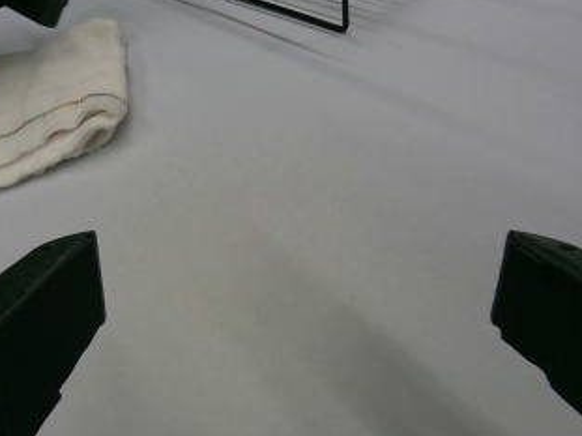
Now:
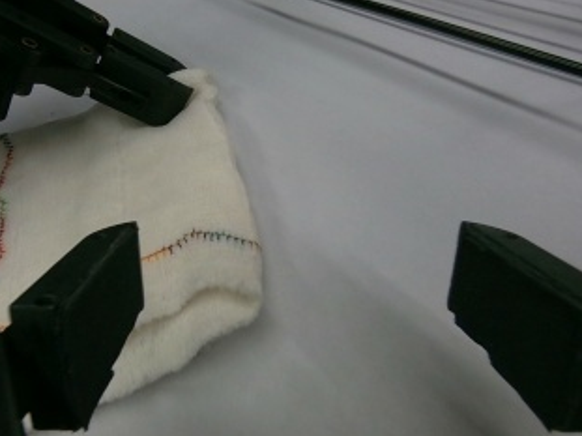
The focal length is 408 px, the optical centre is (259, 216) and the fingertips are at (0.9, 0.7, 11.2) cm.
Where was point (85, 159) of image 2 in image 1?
[33, 67]
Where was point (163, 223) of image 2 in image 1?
[75, 92]
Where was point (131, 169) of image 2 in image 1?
[61, 70]
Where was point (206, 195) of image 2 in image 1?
[102, 78]
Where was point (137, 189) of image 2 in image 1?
[63, 79]
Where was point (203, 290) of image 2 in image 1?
[90, 115]
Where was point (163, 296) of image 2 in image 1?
[67, 119]
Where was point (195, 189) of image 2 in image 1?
[96, 76]
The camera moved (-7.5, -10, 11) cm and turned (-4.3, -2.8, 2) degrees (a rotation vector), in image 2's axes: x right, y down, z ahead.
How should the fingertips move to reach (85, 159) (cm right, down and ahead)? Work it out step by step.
In image 1: (33, 67)
Lens distortion: small
Without the rotation = (33, 67) rotated by (4.3, 2.8, -2) degrees = (47, 43)
Shift in y = 43 - 159 = -116 px
Pixels from centre = 43 - 216 = -173 px
Depth = (focal length * move down - pixels from centre * move ahead) / shift = (408 * (-10) - (-173) * 11) / (-116) = (-4080 - (-1903)) / (-116) = -2177 / (-116) = 18.8 cm
Right of the camera = (x - centre x) * depth / focal length = (85 - 259) * 18.8 / 408 = -8.0 cm
Down from the camera = (y - centre y) * depth / focal length = (159 - 216) * 18.8 / 408 = -2.6 cm
From the fingertips = (right, down, depth) - fingertips = (-8.0, -2.6, 18.8) - (0.9, 0.7, 11.2) = (-8.9, -3.3, 7.6) cm
Between the fingers? no
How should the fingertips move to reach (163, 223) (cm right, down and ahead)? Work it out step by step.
In image 1: (75, 92)
Lens distortion: small
Without the rotation = (75, 92) rotated by (4.3, 2.8, -2) degrees = (89, 67)
Shift in y = 67 - 223 = -156 px
Pixels from centre = 67 - 216 = -149 px
Depth = (focal length * move down - pixels from centre * move ahead) / shift = (408 * (-10) - (-149) * 11) / (-156) = (-4080 - (-1639)) / (-156) = -2441 / (-156) = 15.6 cm
Right of the camera = (x - centre x) * depth / focal length = (163 - 259) * 15.6 / 408 = -3.7 cm
Down from the camera = (y - centre y) * depth / focal length = (223 - 216) * 15.6 / 408 = 0.3 cm
From the fingertips = (right, down, depth) - fingertips = (-3.7, 0.3, 15.6) - (0.9, 0.7, 11.2) = (-4.6, -0.4, 4.4) cm
Between the fingers? no
